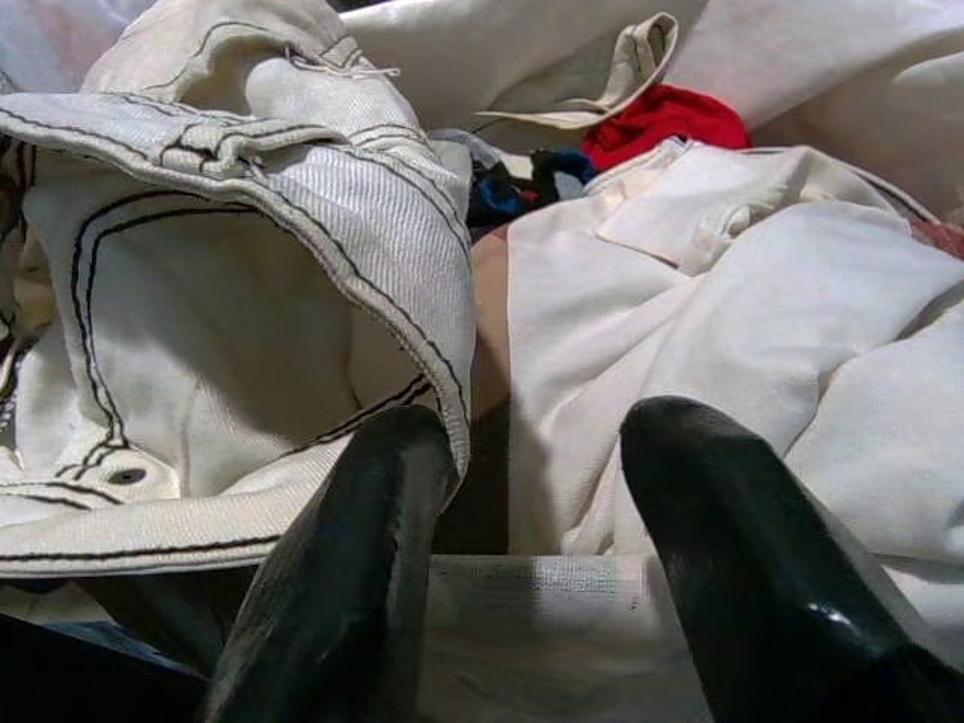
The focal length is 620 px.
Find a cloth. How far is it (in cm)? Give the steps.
Location: (668, 112)
Opposite edges: (587, 134), (733, 111)
Apparent size = √((733 − 587)² + (134 − 111)²) = 148 px
Physical size ≈ 8.3 cm
Distance = focal length × physical size / apparent size = 620 × 8.3 / 148 = 34.8 cm
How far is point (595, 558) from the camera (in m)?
0.14
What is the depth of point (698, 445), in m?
0.08
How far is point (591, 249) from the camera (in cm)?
22.1
